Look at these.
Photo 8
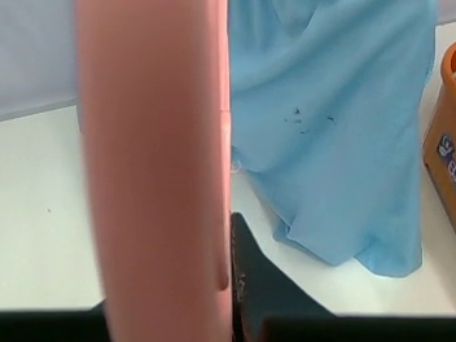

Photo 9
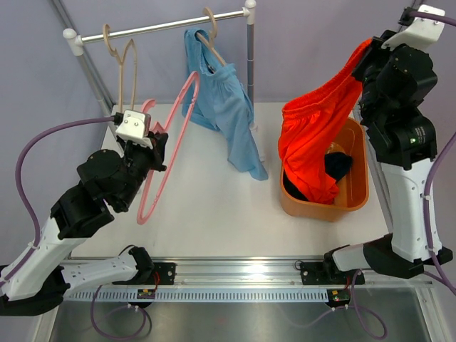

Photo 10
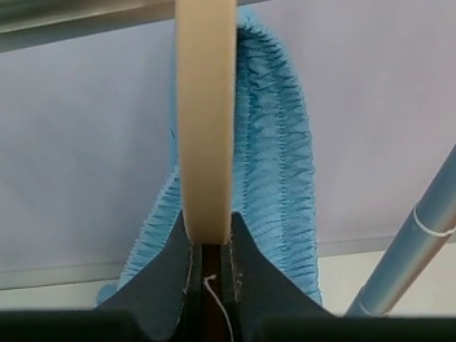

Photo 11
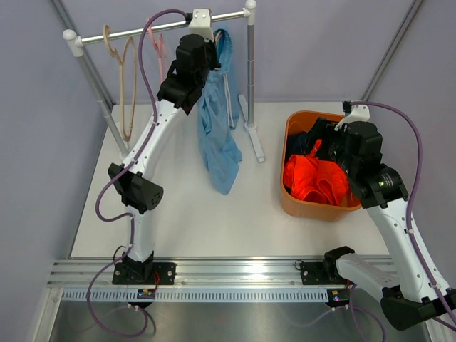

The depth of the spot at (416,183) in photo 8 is 454 mm.
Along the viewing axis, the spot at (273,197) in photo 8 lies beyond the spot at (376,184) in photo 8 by 151 mm.
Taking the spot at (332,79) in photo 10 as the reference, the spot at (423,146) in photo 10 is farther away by 99 mm.
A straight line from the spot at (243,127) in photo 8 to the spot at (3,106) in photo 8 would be 433 mm long.
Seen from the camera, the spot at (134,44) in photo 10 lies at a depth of 366 mm.
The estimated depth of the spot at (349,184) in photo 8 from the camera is 481 mm.
